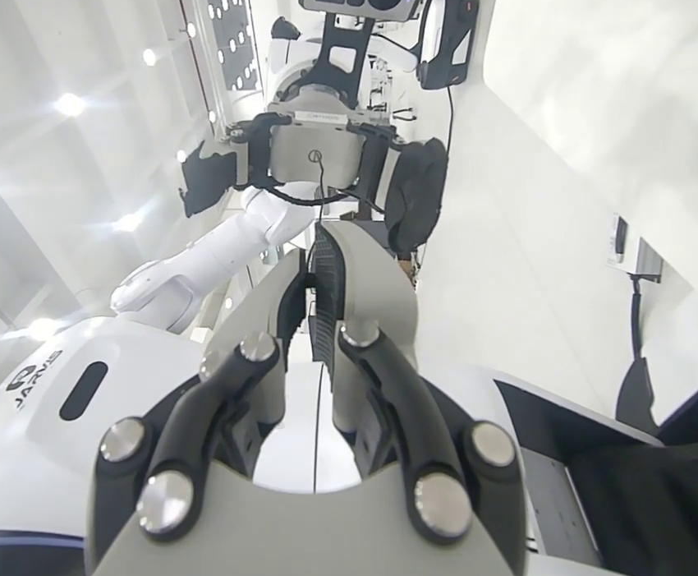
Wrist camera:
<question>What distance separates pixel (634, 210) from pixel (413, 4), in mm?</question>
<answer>roughly 245 mm</answer>
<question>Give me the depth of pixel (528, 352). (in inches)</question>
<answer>Its depth is about 77.3 in.</answer>
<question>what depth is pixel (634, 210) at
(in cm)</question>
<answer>Somewhere near 31.2 cm.</answer>
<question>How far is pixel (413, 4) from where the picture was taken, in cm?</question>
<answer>Close to 18.5 cm.</answer>
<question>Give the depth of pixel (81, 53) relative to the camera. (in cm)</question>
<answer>Somewhere near 423.6 cm.</answer>
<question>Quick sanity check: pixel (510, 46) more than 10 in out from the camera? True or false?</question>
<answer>true</answer>
